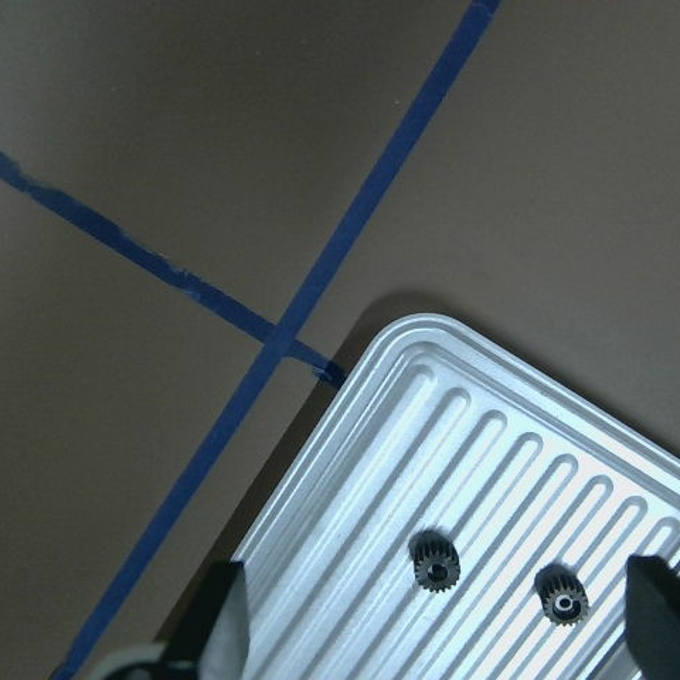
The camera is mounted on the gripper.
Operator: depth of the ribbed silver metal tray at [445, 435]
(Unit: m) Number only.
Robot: 0.305
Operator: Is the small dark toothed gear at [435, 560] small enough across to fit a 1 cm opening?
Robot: Nope.
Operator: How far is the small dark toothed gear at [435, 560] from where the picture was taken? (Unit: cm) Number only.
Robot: 30.7
